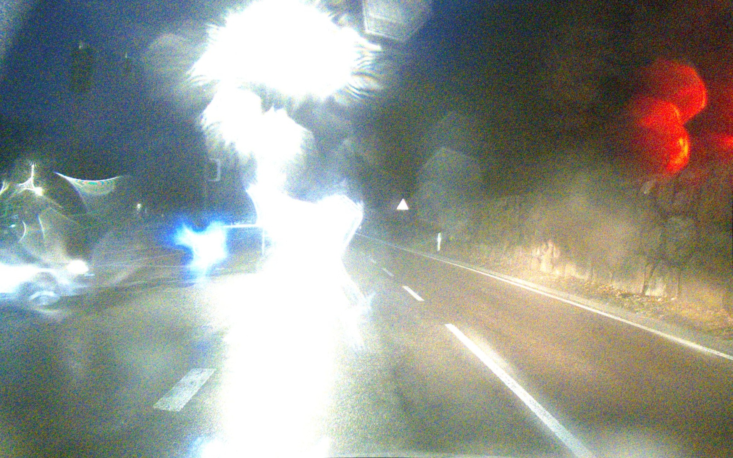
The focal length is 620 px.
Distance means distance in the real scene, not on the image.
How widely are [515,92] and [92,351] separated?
3186 cm

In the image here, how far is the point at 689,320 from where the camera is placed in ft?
31.1

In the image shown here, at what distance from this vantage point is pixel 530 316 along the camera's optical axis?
1035cm

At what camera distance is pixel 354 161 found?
148 feet

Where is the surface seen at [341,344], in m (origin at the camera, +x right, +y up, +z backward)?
(-0.40, -1.45, -7.87)

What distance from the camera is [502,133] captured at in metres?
32.7

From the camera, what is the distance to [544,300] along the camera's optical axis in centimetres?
1320

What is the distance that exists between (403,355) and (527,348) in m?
1.60

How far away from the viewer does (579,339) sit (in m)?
8.52

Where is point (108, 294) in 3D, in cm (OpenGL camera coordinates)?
(-570, -142, -1332)

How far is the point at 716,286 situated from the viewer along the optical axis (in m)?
10.0

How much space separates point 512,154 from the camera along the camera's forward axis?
113ft

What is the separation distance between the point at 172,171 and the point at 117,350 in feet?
38.5

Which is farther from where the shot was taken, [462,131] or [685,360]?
[462,131]

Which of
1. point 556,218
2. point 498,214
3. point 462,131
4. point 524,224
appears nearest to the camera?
point 556,218

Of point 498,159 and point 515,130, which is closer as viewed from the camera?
point 515,130

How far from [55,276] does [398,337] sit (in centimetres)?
660

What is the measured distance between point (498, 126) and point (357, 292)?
27477mm

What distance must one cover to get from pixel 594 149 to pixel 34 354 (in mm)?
22244

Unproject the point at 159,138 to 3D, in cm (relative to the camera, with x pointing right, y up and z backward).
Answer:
(-633, 246, -1833)

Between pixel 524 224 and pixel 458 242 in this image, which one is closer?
pixel 524 224

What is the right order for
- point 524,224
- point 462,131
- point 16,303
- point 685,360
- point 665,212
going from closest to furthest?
point 685,360 → point 16,303 → point 665,212 → point 524,224 → point 462,131

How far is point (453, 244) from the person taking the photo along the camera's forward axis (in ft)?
102
